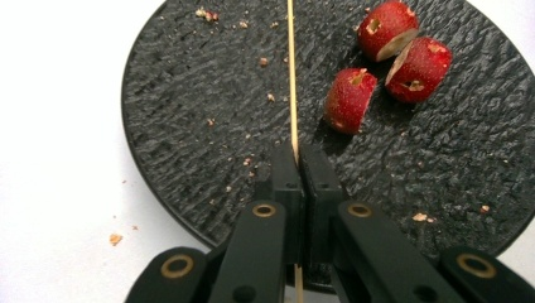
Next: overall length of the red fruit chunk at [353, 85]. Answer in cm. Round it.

3 cm

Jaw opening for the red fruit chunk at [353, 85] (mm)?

17 mm

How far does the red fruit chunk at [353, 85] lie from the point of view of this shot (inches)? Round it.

5 in

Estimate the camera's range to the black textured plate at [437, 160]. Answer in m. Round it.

0.13 m

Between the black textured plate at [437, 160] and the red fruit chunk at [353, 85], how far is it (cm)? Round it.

5 cm

